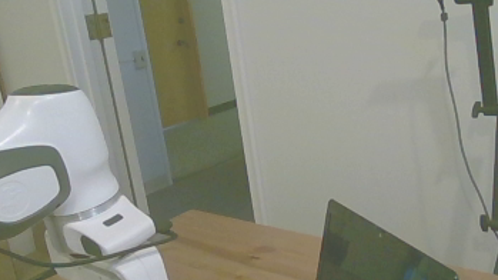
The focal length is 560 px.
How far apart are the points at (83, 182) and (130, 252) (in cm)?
8.8
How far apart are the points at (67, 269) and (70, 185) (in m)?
0.175
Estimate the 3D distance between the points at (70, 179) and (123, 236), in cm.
7.9
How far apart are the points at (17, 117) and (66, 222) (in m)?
0.121
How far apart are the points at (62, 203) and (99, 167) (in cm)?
5.7
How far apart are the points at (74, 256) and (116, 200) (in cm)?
7.9
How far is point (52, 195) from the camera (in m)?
0.546
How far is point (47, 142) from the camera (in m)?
0.556
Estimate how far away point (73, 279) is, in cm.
69.2
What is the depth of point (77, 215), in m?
0.594
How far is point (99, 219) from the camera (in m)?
0.602
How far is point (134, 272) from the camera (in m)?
0.585
